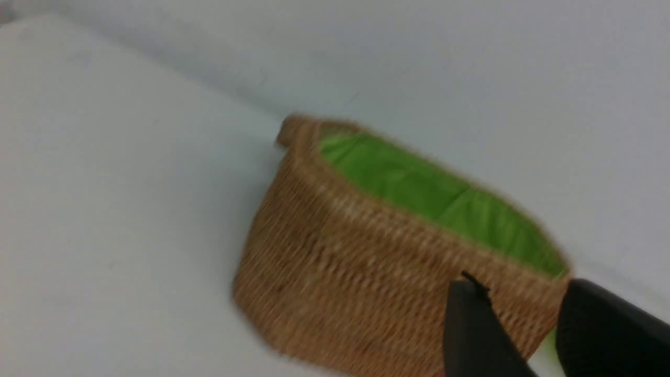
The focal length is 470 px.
Prompt: I need to know: is the basket located at (367, 272) nearer the camera than the surface at (149, 20) is? Answer yes or no.
Response: Yes

Prompt: please estimate depth for the surface at (174, 244)
Use mm. A rough figure will do.
Response: 395

Prompt: I want to know how far the surface at (95, 351) is from the camera. Use mm. A rough figure will do.
Response: 282

Prompt: From the camera, how far is the surface at (428, 207)? Use mm. A rough figure will do.
Response: 487

Prompt: How far from the camera would you say the surface at (7, 98) is? Use mm. A rough figure will do.
Response: 448

